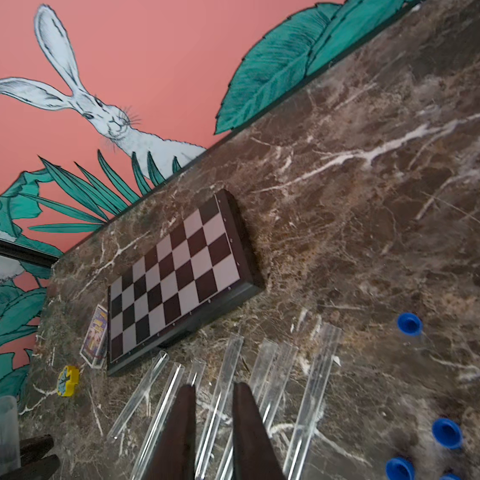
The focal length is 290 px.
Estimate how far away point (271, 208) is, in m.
0.364
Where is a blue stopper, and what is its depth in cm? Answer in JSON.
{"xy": [445, 427], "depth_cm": 19.3}
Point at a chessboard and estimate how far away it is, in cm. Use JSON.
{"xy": [195, 276], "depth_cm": 37.3}
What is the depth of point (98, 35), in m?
0.380
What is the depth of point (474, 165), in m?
0.238
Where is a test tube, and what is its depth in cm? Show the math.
Location: (161, 360)
Edges: (110, 441), (166, 352)
Apparent size = √((166 − 110)² + (441 − 352)²) = 105 px
True size ≈ 15.7 cm
Depth = focal length × true size ÷ apparent size = 290 × 15.7 ÷ 105 = 43.4 cm
